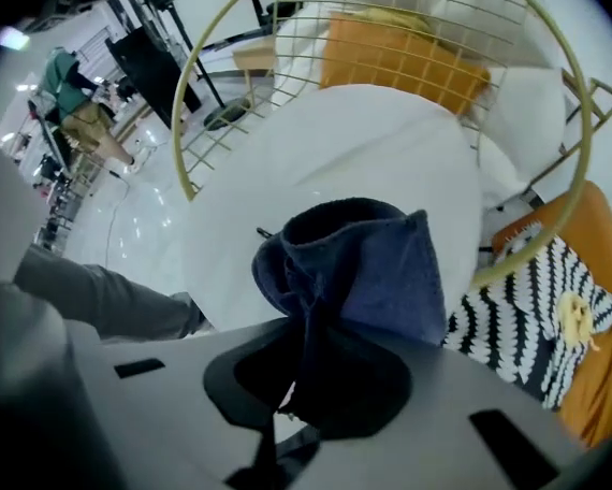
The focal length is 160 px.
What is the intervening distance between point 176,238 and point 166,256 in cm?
11.5

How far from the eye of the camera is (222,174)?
0.670ft

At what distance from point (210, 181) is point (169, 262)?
808 millimetres

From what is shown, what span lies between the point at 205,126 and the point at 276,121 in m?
1.307

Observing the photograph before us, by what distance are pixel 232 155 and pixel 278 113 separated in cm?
10.2

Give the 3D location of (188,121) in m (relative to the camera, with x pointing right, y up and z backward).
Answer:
(-1.032, 1.041, -1.025)

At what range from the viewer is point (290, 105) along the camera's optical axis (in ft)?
0.710

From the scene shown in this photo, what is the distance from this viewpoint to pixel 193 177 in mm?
876

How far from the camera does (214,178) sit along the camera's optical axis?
0.205m

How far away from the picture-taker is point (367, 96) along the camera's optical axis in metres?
0.186

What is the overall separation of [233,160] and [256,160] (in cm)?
3.5

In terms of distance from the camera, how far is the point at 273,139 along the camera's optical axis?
20.5 cm

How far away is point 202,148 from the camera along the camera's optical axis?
0.945 meters

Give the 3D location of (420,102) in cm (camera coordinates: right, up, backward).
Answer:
(16.5, 20.8, -15.7)

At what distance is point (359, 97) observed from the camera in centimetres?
19.1

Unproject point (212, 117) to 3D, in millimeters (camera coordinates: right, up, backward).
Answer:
(-775, 1014, -1009)

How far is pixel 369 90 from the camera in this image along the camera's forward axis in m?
0.186
